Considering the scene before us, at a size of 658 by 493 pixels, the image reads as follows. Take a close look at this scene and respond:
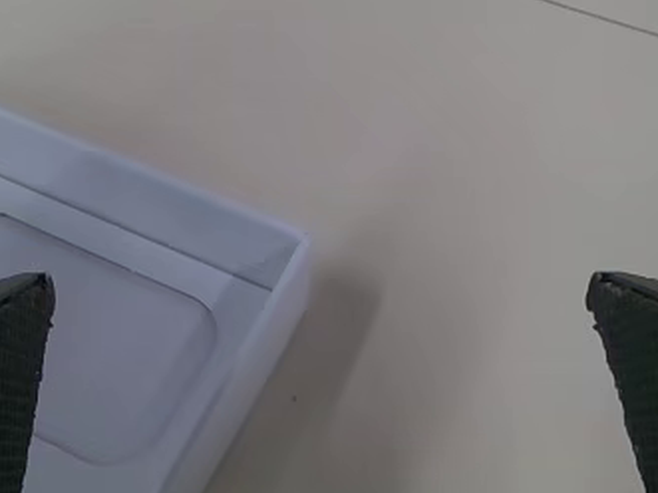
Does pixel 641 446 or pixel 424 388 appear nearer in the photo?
pixel 641 446

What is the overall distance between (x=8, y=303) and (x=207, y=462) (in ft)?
0.339

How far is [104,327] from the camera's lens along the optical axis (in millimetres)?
213

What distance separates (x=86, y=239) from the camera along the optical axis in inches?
9.07

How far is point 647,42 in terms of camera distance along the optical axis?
29.2 centimetres

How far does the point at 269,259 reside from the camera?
205 mm

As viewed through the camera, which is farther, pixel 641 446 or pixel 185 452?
pixel 185 452

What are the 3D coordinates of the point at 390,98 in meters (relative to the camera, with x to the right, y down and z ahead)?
(0.020, -0.050, 0.269)

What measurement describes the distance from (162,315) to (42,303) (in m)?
0.121

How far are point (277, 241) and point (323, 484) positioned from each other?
0.060m

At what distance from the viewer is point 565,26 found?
294 millimetres

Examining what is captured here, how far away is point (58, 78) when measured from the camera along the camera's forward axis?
0.912 feet

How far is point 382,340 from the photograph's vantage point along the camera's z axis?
0.215 metres

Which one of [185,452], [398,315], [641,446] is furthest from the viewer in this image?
[398,315]

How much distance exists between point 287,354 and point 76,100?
0.127 meters

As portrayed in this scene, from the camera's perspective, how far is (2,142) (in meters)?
0.227

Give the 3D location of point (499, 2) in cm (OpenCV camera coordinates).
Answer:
(6.4, -9.1, 30.1)
